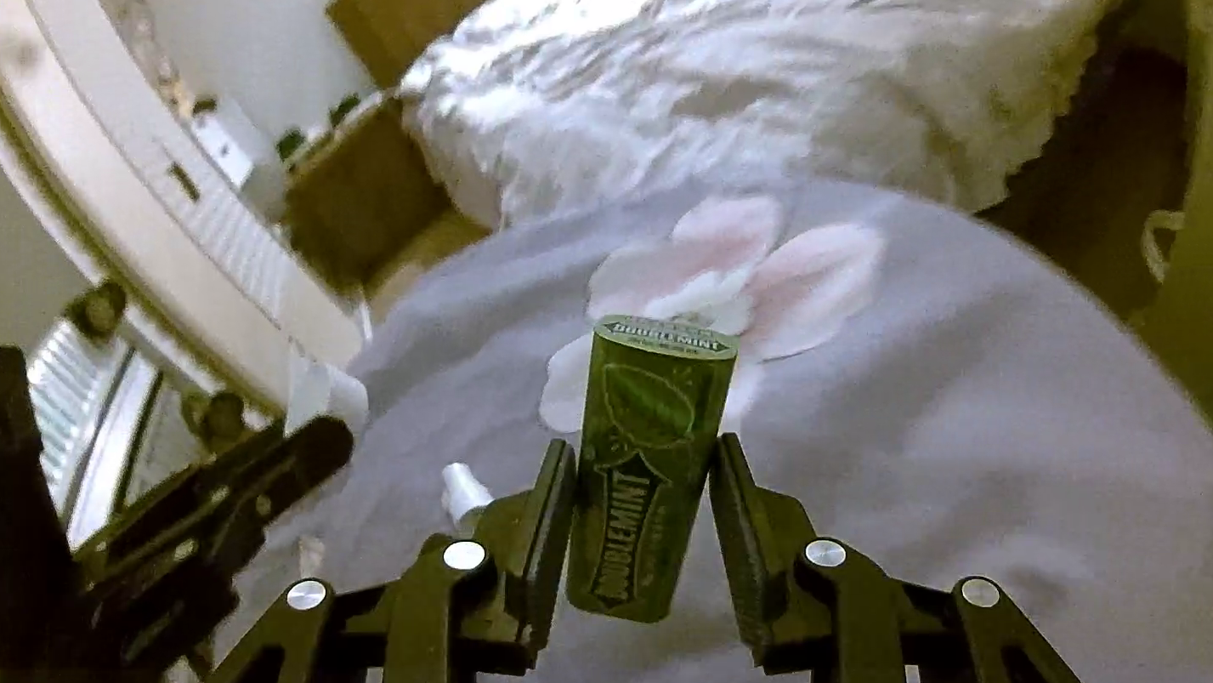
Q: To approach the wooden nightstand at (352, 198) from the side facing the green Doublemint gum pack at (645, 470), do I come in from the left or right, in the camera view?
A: right
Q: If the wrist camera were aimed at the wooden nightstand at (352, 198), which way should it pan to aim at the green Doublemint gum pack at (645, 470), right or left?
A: right
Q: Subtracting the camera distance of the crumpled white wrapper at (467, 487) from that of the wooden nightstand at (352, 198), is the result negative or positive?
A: positive
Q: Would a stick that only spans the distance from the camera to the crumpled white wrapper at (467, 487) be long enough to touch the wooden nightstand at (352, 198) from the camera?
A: no
